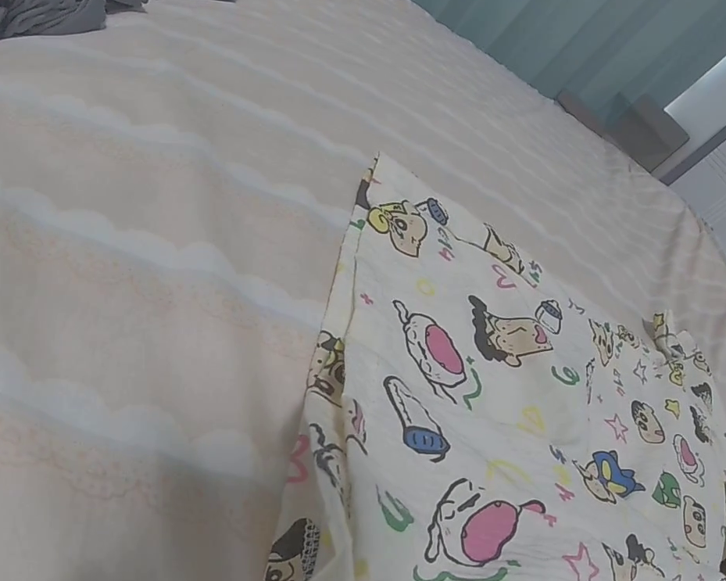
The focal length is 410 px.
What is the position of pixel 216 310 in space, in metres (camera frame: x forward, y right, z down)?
(0.159, -0.059, 0.007)

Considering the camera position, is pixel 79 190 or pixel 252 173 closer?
pixel 79 190

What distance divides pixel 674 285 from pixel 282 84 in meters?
0.682

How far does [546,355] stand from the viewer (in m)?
0.237

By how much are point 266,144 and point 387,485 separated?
0.712ft

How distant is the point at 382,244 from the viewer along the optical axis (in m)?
0.241

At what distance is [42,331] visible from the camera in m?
0.119

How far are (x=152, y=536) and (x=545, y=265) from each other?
0.359m

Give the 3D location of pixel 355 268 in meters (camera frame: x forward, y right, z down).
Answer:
(0.216, -0.004, -0.012)

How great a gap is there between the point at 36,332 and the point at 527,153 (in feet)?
2.016

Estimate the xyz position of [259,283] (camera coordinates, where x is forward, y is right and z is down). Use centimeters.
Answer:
(18.0, -4.6, -0.4)

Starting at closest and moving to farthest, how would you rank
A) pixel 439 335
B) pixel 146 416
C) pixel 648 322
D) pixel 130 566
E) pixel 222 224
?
1. pixel 130 566
2. pixel 146 416
3. pixel 222 224
4. pixel 439 335
5. pixel 648 322

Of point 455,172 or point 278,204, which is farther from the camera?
point 455,172

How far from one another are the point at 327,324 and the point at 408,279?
0.068 m

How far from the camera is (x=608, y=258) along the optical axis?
0.499m

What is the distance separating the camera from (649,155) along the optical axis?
1371 mm

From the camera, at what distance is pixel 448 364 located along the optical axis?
8.17 inches

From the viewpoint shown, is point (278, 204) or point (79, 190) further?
point (278, 204)

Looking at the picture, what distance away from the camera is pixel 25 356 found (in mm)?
111

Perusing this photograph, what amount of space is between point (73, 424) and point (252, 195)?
0.145 metres

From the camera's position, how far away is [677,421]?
308 millimetres

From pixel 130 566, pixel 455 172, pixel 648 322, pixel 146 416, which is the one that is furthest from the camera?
pixel 648 322

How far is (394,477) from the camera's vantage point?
0.119m
